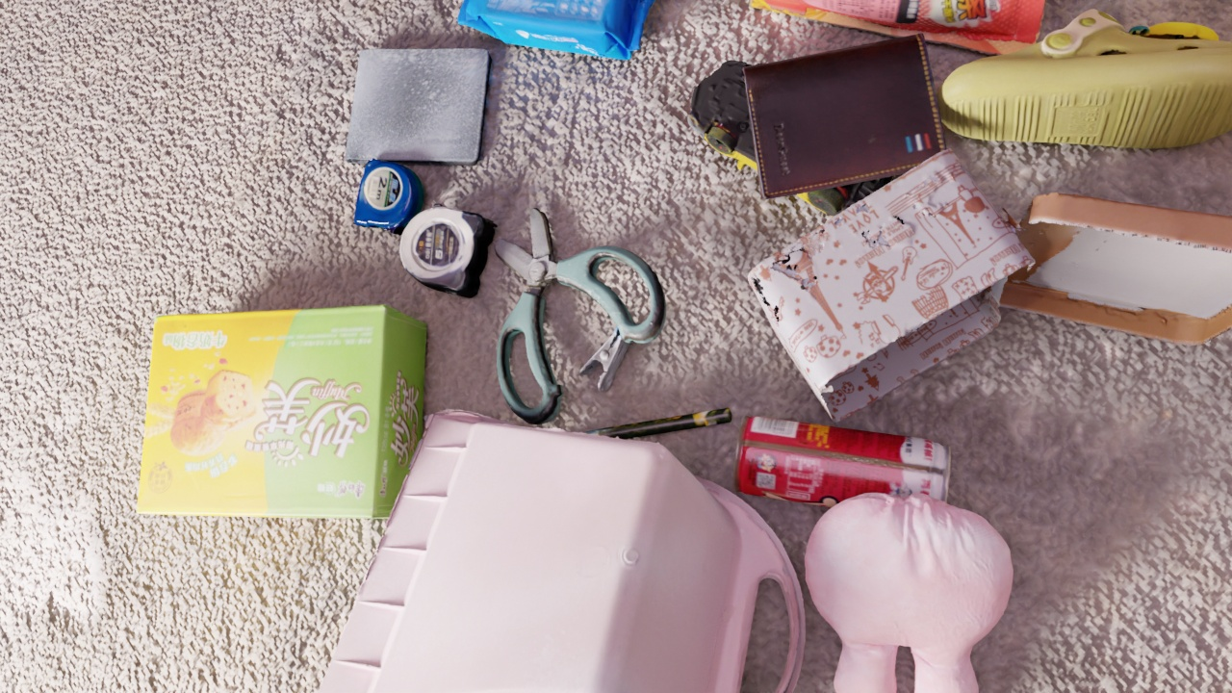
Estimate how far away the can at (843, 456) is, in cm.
58.1
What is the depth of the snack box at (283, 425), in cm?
68.7
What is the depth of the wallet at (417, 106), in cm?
73.0
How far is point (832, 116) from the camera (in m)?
0.585
